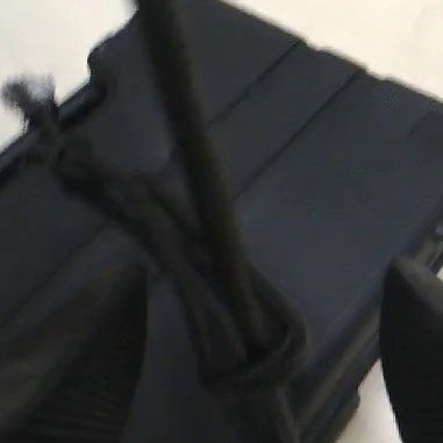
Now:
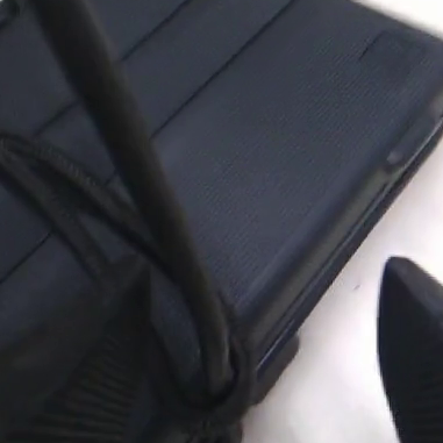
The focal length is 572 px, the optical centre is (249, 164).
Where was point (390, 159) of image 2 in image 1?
[438, 231]
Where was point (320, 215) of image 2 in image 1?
[378, 280]
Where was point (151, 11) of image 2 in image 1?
[223, 94]
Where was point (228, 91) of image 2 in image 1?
[292, 167]
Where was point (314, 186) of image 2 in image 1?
[372, 254]
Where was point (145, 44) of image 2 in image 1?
[219, 125]
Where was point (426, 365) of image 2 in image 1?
on the gripper
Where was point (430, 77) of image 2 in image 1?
out of view
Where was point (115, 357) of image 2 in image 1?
on the gripper
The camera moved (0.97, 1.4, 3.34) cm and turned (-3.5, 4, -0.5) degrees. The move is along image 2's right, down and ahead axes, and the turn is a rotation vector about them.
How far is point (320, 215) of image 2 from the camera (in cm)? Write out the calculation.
In image 1: (378, 280)
Lens distortion: small
Without the rotation = (378, 280) rotated by (3.5, -4, 0.5) degrees = (335, 244)
Shift in y = 244 - 215 = 29 px
Pixels from centre = 244 - 164 = 80 px
Depth = (focal length * move down - pixels from centre * move ahead) / shift = (572 * 1.4 - 80 * 3.34) / 29 = (800.8 - 267.2) / 29 = 533.6 / 29 = 18.4 cm
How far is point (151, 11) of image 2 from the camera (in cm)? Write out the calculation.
In image 1: (223, 94)
Lens distortion: small
Without the rotation = (223, 94) rotated by (3.5, -4, 0.5) degrees = (183, 57)
Shift in y = 57 - 11 = 46 px
Pixels from centre = 57 - 164 = -107 px
Depth = (focal length * move down - pixels from centre * move ahead) / shift = (572 * 1.4 - (-107) * 3.34) / 46 = (800.8 - (-357.38)) / 46 = 1158.18 / 46 = 25.2 cm
